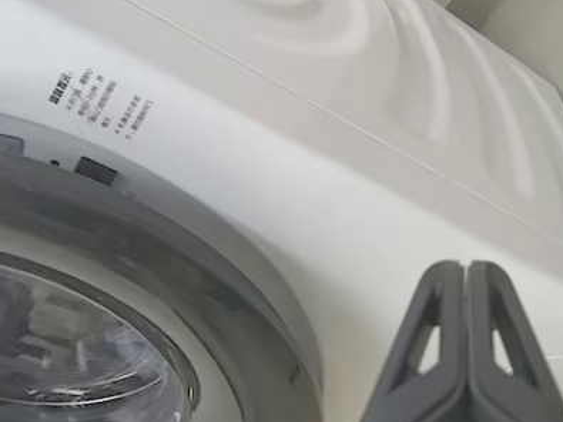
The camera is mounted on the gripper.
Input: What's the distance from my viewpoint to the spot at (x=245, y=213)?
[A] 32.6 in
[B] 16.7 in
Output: [B]
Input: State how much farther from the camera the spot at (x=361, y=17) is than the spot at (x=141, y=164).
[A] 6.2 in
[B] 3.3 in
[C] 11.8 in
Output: [A]
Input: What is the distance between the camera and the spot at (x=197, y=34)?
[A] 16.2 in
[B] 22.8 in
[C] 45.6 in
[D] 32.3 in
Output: [A]
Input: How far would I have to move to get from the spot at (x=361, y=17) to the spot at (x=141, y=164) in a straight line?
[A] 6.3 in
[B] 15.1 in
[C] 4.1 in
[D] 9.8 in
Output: [D]
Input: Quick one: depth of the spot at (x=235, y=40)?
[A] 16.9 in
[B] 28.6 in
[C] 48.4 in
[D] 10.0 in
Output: [A]
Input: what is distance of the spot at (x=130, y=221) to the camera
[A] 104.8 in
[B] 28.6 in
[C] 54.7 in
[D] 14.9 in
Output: [D]
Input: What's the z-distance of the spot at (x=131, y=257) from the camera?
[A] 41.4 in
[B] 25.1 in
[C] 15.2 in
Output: [C]
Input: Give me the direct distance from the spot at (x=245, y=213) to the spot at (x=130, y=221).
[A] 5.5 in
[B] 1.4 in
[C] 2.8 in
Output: [C]
